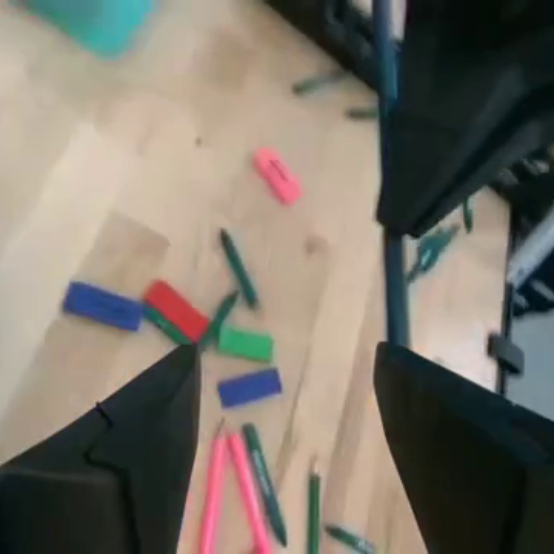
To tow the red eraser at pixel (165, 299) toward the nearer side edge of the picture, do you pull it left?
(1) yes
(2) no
1
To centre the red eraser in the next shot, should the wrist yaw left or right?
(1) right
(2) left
2
